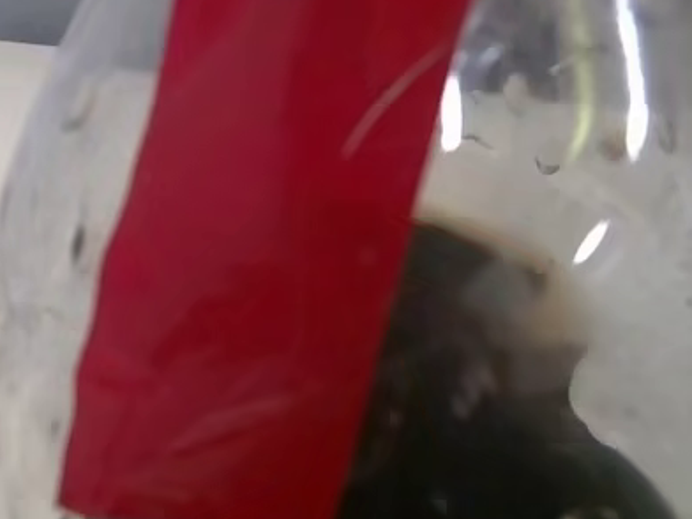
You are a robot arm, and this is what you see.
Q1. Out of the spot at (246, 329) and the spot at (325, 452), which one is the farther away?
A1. the spot at (246, 329)

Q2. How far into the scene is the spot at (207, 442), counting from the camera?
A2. around 93 mm

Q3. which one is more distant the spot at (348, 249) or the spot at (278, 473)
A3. the spot at (348, 249)

